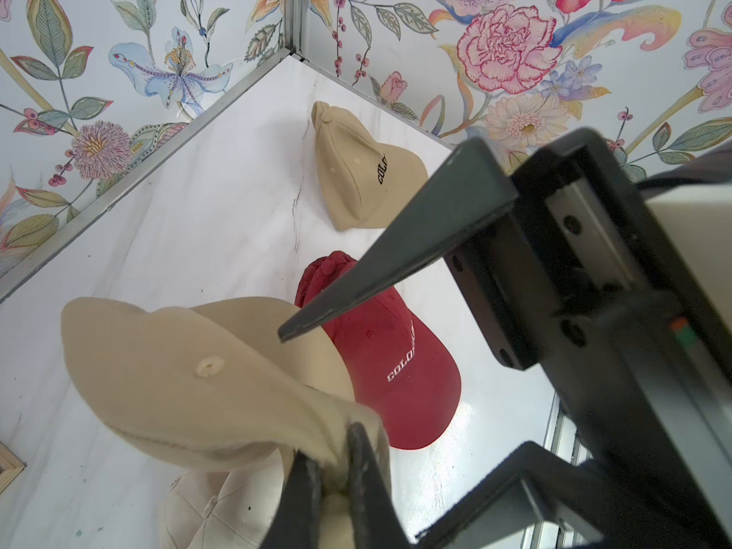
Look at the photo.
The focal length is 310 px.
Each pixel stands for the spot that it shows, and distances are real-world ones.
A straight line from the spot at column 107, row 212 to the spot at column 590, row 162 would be 0.564 meters long.
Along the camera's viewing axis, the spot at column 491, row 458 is 0.432 meters out.
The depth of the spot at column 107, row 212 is 0.425 meters.
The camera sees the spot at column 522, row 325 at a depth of 0.120 meters.
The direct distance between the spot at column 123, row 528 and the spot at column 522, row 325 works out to 0.434 meters.
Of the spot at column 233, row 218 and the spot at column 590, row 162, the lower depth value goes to the spot at column 590, row 162.
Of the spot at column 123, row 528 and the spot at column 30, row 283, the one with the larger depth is the spot at column 30, row 283.
